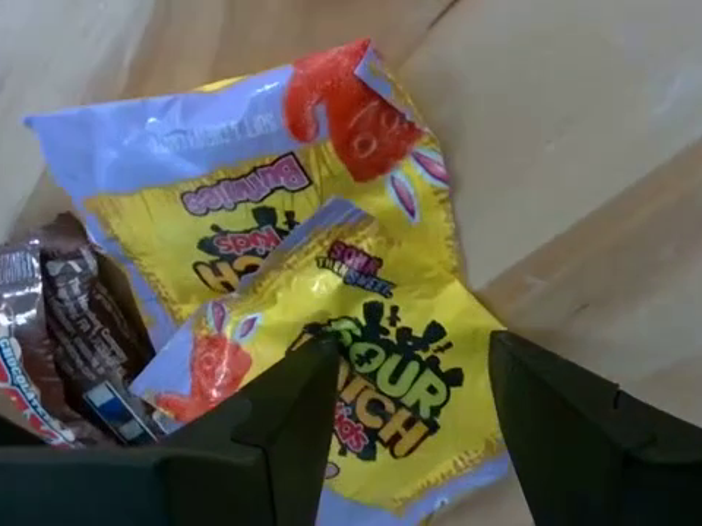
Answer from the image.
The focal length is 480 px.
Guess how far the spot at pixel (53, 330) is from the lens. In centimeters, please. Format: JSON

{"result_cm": 11.6}

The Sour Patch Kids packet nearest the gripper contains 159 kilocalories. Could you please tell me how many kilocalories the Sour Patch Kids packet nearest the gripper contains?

The Sour Patch Kids packet nearest the gripper contains 159 kilocalories.

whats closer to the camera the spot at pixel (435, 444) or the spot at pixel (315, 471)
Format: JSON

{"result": "spot at pixel (315, 471)"}

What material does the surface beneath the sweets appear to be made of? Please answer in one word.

Wood

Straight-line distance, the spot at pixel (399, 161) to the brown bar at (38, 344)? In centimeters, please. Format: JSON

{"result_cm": 9.3}

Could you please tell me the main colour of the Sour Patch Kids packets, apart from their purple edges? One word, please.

Yellow

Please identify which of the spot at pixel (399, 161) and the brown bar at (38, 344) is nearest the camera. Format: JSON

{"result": "spot at pixel (399, 161)"}

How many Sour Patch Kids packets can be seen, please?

Two packets

